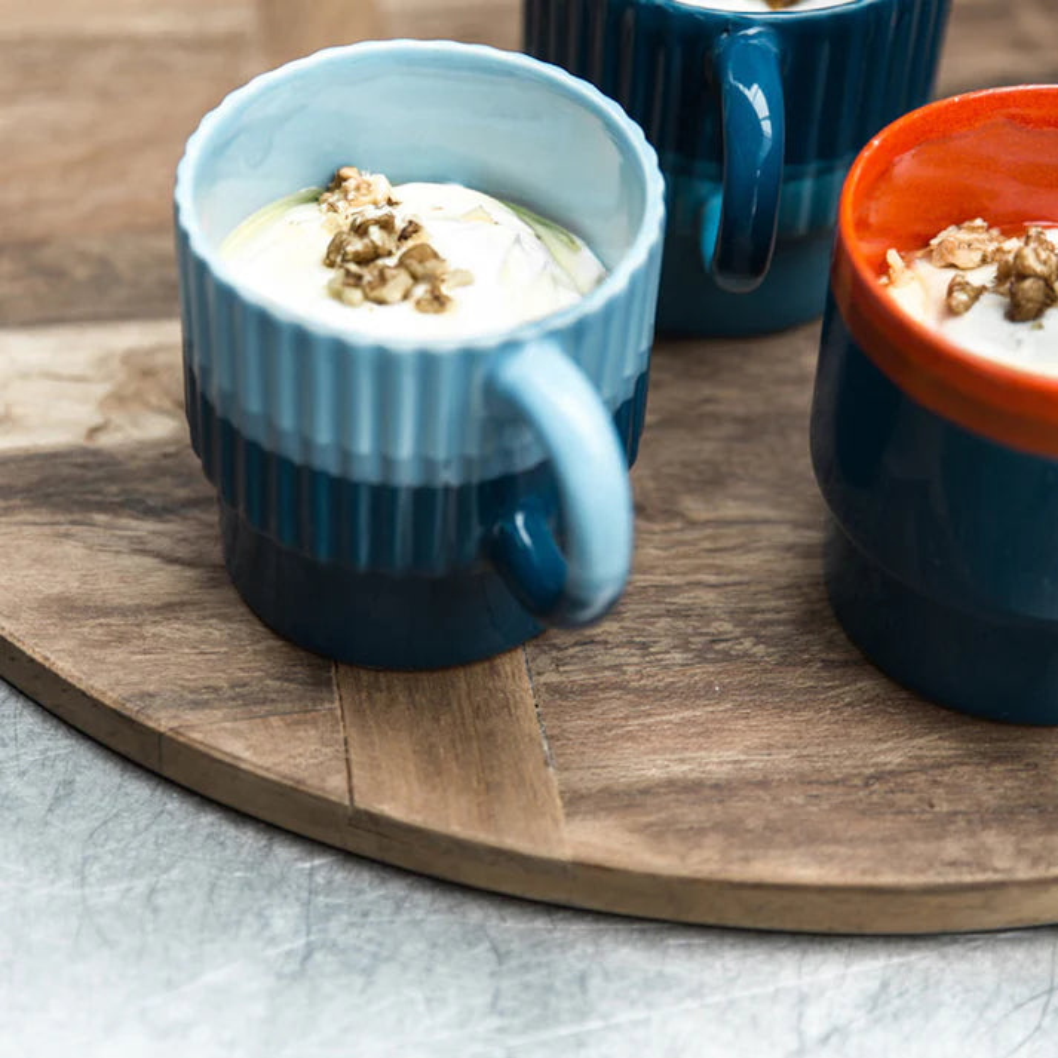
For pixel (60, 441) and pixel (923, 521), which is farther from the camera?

pixel (60, 441)

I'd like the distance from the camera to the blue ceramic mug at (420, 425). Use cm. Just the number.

46.0

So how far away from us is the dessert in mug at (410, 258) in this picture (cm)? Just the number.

48.1

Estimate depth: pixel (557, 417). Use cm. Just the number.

44.5

